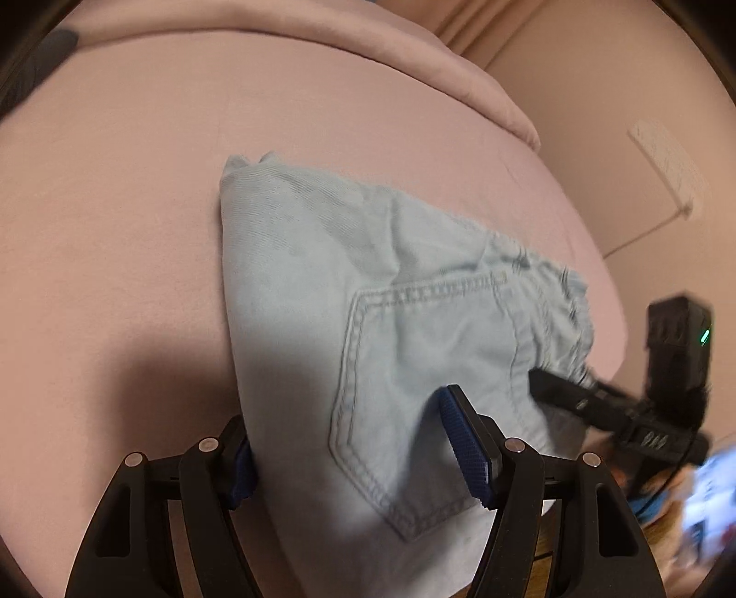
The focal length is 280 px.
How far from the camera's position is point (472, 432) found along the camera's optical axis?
0.079 metres

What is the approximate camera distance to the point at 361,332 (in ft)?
0.320

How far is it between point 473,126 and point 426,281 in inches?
16.48

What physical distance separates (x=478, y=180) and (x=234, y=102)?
0.765 feet

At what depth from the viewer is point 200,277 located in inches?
3.53

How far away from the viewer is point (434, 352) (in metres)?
0.114

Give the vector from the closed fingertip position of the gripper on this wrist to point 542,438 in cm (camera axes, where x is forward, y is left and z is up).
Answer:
(0.6, -10.7, -4.1)

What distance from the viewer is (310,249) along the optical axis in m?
0.099

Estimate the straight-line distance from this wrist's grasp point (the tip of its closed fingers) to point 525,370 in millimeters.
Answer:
94

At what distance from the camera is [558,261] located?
0.928 feet

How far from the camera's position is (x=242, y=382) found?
78mm

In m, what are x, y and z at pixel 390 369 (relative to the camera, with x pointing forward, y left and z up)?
(0.100, -0.008, -0.020)

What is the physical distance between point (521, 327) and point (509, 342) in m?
0.017

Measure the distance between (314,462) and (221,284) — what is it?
2.75 inches

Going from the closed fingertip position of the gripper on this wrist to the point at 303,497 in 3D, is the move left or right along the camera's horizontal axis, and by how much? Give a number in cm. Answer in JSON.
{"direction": "left", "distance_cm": 1.9}

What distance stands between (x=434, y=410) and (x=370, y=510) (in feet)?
0.154

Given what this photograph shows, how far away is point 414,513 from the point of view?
0.274 feet

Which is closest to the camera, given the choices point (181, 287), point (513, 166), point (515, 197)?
point (181, 287)

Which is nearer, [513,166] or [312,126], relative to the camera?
[312,126]

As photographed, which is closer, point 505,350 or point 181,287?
point 181,287

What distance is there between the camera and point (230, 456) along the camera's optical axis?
0.064 metres

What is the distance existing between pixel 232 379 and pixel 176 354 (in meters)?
0.021

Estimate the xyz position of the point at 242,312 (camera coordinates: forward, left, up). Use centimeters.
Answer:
(8.3, 4.0, 0.1)

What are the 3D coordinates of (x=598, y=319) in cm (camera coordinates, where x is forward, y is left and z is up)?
(30.4, -32.7, -0.7)

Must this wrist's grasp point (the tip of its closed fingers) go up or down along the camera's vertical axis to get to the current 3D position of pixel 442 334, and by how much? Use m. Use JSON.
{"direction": "up", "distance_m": 0.026}

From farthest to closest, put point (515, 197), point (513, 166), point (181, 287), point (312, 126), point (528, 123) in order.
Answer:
point (528, 123) → point (513, 166) → point (515, 197) → point (312, 126) → point (181, 287)
